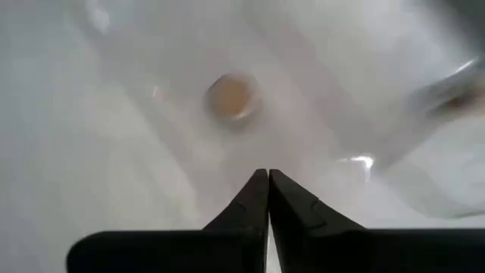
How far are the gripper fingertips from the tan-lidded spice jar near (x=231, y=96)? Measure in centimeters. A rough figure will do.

About 16 centimeters straight-line.

